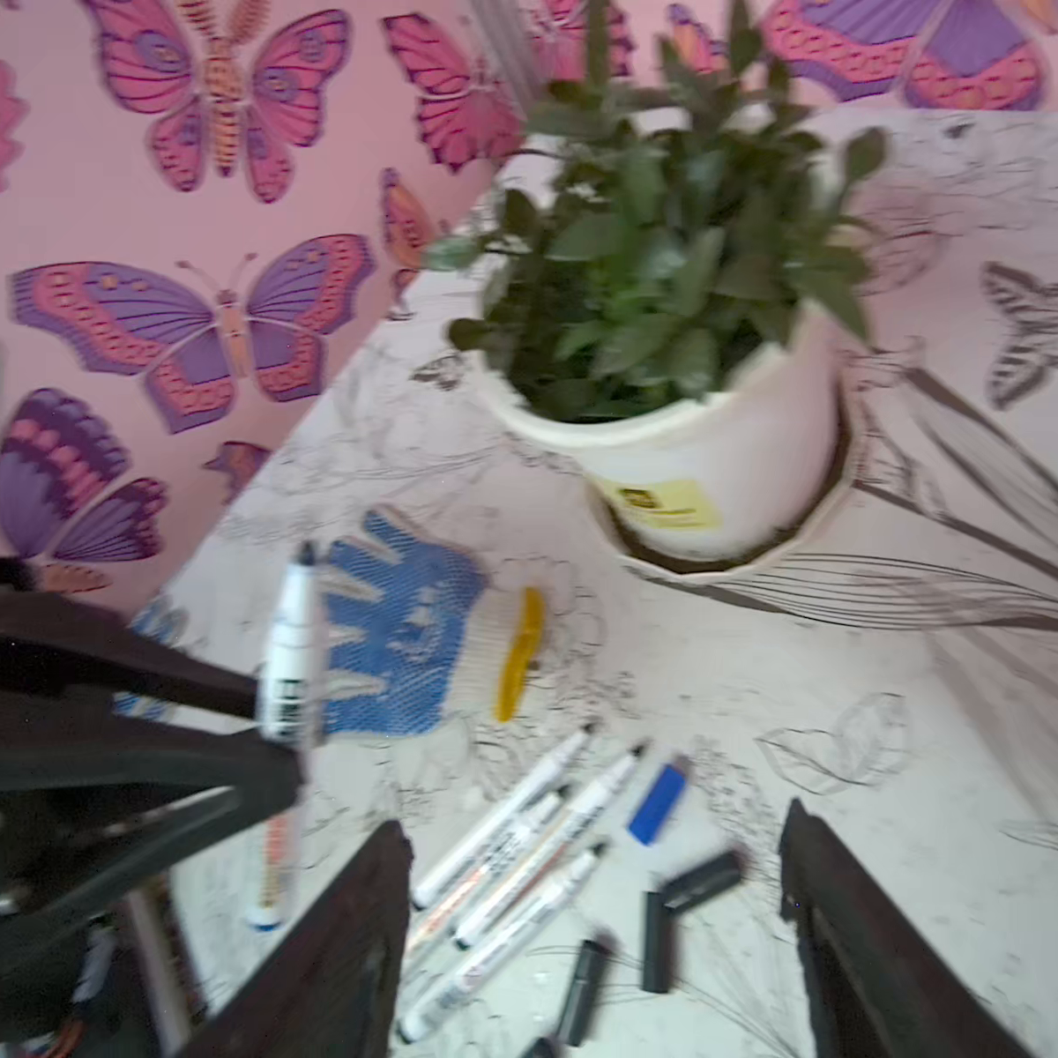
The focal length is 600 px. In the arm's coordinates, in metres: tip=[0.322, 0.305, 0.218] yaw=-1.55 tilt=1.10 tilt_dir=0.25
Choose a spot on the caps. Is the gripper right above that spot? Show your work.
Caps: pixel (700, 882)
Where the gripper would land: (792, 902)
Gap right in the picture ≈ -0.037 m
Gap up in the picture ≈ 0.008 m
Picture right, in the arm's axes = (cos(yaw), sin(yaw)) = (cos(-1.55), sin(-1.55)) = (0.021, -1.000)
Picture up, in the arm's axes = (-sin(yaw), cos(yaw)) = (1.000, 0.021)
Move = gap right · picture right + gap up · picture up = -0.037 · (0.021, -1.000) + 0.008 · (1.000, 0.021) = (0.007, 0.037) m
New position = tip + move = (0.322, 0.305) + (0.007, 0.037) = (0.329, 0.342) m
Length of the move = √(0.007² + 0.037²) = 0.038 m
Lined up (within 0.02 m)? 0.038 ≥ 0.02, so no
